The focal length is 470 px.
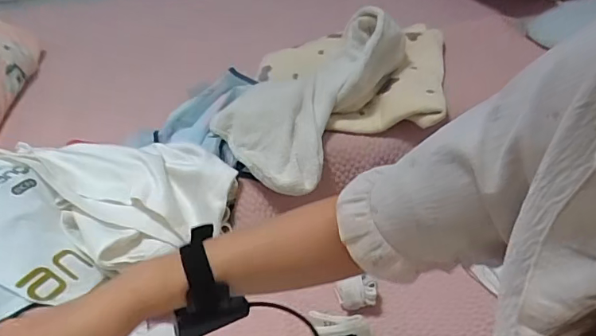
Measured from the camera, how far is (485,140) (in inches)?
11.70

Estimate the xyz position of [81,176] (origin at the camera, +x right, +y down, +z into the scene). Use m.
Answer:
(-0.323, 0.012, 0.698)

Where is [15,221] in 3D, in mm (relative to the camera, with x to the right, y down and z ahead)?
(-347, 66, 576)

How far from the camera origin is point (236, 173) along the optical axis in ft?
2.151

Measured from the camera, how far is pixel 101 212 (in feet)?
2.073

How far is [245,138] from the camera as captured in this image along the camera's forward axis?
2.142 feet

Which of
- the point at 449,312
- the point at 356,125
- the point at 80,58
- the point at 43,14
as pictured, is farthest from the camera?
the point at 80,58

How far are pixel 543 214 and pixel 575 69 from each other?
0.081m

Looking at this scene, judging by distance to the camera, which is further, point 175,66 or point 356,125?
point 175,66

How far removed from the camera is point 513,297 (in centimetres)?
29.1

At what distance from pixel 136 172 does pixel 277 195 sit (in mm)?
211

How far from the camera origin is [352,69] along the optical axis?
2.323 feet

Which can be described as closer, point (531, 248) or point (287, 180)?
point (531, 248)

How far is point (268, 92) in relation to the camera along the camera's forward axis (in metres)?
0.714

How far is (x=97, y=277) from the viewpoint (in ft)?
1.983

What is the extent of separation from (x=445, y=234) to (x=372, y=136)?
0.355 meters

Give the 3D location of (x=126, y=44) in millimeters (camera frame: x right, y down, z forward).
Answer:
(-413, -297, 1120)

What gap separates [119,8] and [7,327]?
792 mm

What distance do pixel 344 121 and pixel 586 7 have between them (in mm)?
776

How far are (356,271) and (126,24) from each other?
878 millimetres

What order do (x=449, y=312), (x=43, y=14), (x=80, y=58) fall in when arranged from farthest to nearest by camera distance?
(x=80, y=58), (x=43, y=14), (x=449, y=312)

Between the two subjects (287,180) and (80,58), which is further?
(80,58)

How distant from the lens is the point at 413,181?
1.160ft
